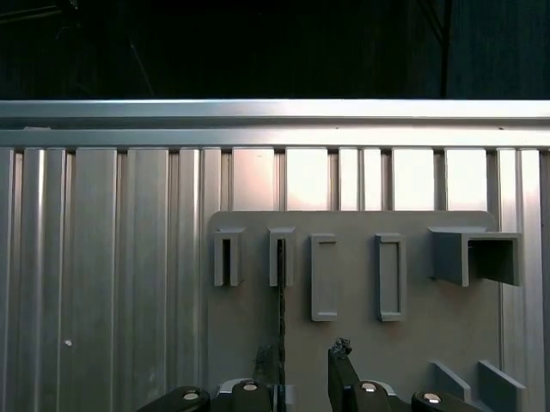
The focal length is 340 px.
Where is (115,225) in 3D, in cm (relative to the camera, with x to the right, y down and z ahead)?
(-11.8, 1.1, 25.2)

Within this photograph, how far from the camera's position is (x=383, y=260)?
0.24 metres

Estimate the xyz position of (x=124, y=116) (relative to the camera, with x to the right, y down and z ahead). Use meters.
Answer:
(-0.112, -0.071, 0.255)

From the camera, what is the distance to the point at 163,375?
249mm

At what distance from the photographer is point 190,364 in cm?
24.9

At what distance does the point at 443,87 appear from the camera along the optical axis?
0.99 metres

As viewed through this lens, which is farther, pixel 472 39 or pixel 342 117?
pixel 472 39

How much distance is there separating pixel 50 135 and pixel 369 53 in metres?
0.98

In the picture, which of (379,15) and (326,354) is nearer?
(326,354)

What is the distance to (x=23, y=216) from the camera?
0.826 ft

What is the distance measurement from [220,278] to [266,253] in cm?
4.0

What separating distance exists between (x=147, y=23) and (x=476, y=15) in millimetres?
1002

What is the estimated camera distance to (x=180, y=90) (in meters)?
1.01

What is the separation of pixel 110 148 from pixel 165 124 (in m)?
0.04

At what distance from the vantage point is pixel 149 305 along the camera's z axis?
0.25 meters

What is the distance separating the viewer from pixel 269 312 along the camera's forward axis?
0.800ft

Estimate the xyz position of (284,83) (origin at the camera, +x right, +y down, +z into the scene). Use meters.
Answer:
(0.031, -0.377, 1.008)

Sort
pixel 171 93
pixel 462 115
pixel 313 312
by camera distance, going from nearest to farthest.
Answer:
1. pixel 313 312
2. pixel 462 115
3. pixel 171 93

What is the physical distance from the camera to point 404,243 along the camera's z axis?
0.767 ft

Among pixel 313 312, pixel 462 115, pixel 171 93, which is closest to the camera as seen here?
pixel 313 312

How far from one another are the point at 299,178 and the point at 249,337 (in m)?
0.12

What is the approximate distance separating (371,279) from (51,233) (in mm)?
238

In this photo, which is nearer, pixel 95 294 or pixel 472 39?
pixel 95 294
